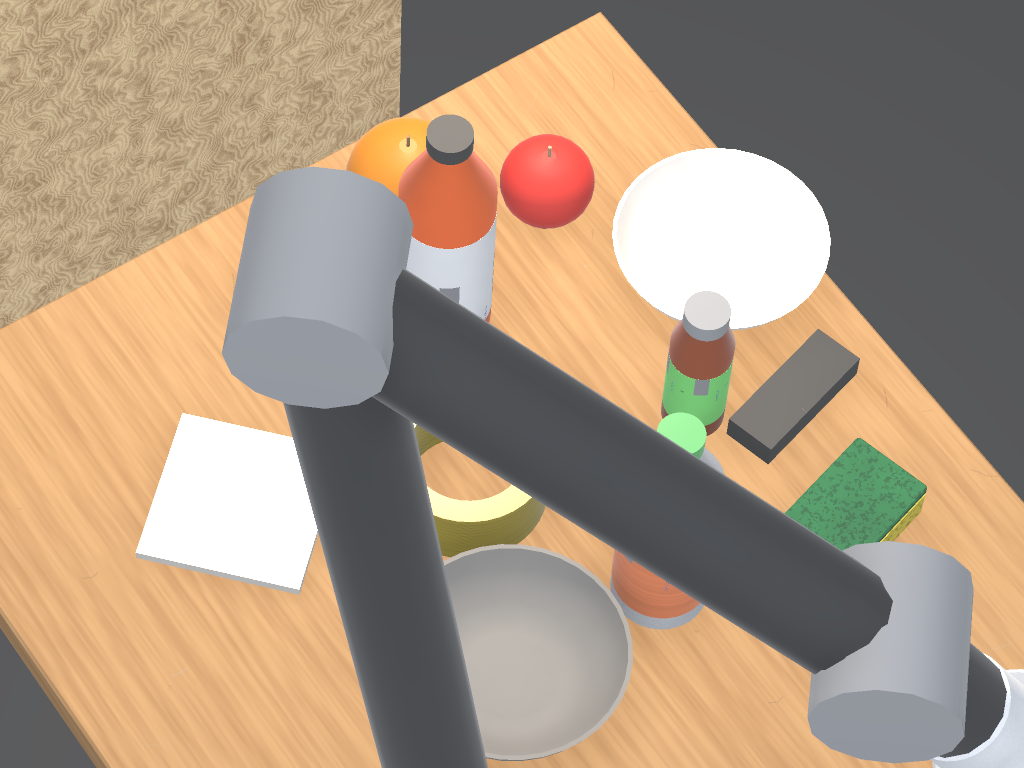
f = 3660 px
The camera depth at the surface at column 300, row 655 is 2.32 meters.
The camera depth at the bowl at column 537, row 648 is 2.33 meters.
The camera depth at the bottle at column 452, row 215 is 2.32 meters.
The camera depth at the sponge at column 860, row 499 is 2.36 meters.
